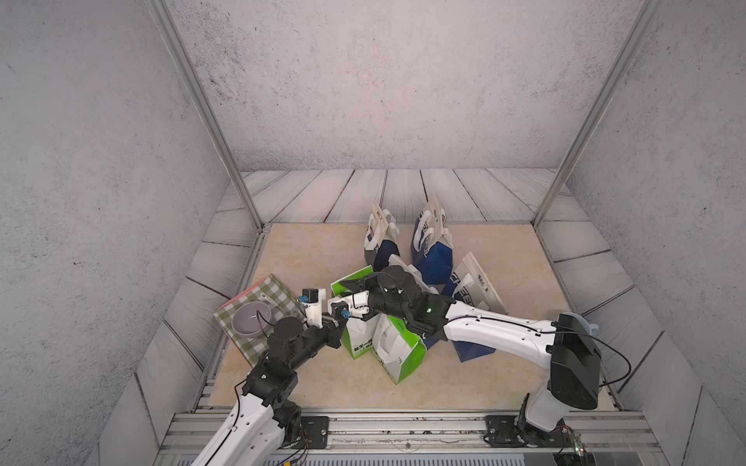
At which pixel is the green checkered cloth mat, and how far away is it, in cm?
(267, 291), 102.3 cm
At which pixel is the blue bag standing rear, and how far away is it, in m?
(432, 256), 0.947 m
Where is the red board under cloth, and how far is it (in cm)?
(268, 277), 105.3 cm
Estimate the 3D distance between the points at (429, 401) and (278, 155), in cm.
92.3
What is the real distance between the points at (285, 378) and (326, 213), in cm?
76.2
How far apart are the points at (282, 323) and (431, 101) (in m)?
0.757
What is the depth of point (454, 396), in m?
0.807
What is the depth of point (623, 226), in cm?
83.3
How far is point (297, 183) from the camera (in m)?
1.129
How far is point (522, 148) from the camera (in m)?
1.019
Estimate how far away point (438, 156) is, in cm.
104.3
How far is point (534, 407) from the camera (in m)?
0.593
